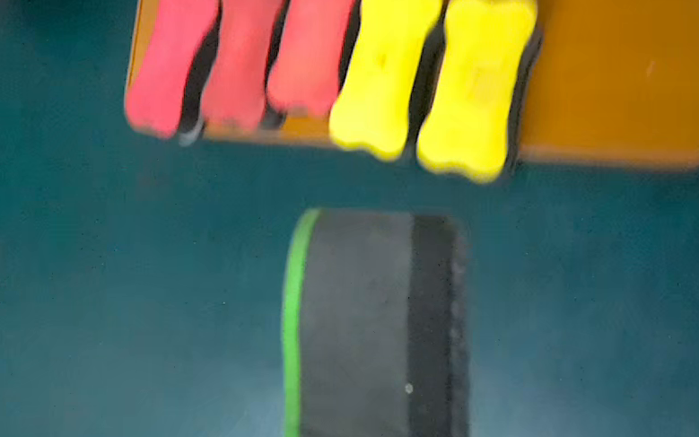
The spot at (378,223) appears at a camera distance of 72 mm.
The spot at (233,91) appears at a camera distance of 287 mm.
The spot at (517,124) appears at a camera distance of 250 mm.
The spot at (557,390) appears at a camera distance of 249 mm.
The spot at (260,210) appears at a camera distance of 308 mm.
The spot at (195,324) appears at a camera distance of 314 mm.
